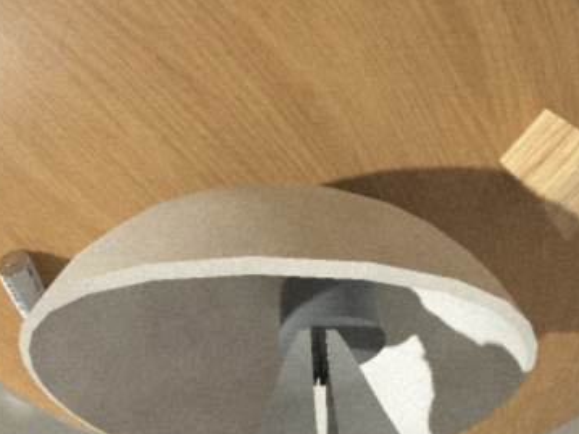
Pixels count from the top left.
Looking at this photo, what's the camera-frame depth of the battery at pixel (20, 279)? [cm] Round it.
12 centimetres
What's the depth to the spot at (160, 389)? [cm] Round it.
13 centimetres
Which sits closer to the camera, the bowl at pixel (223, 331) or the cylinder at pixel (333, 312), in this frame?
the cylinder
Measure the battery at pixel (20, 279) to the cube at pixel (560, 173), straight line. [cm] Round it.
23 centimetres
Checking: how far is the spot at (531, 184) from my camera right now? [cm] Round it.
9 centimetres
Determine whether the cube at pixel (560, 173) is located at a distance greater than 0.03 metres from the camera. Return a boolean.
true
